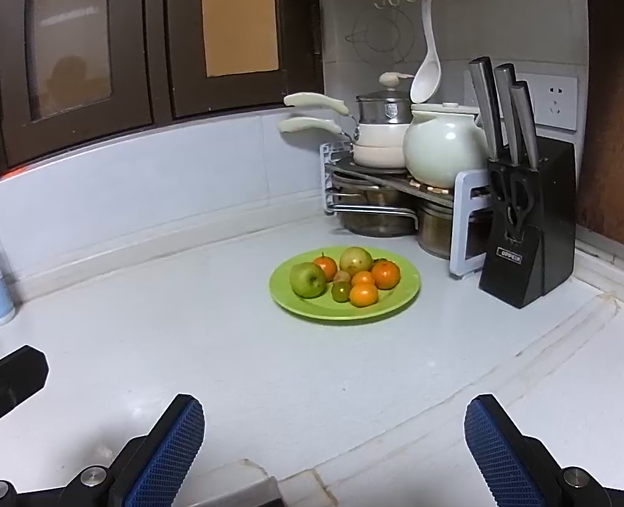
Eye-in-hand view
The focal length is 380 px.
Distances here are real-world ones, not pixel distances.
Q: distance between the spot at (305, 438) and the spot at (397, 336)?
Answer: 18.6cm.
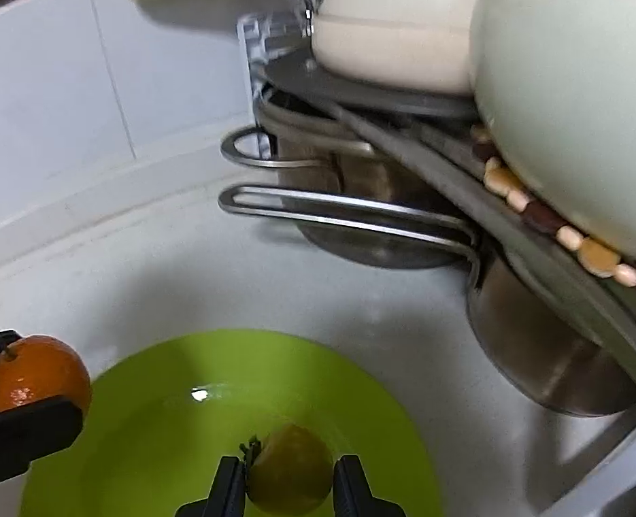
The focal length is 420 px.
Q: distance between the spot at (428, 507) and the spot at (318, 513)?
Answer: 5.4cm.
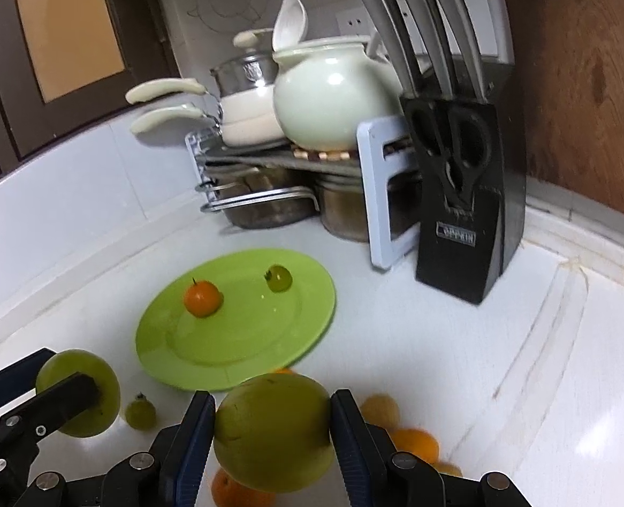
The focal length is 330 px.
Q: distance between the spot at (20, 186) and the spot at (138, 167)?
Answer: 22.2cm.
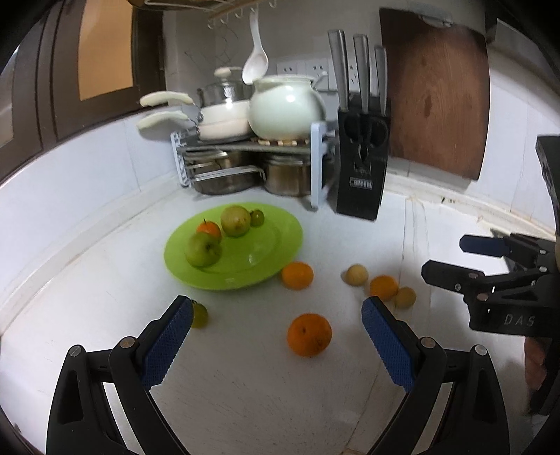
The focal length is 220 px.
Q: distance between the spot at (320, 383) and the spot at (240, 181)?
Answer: 45.3cm.
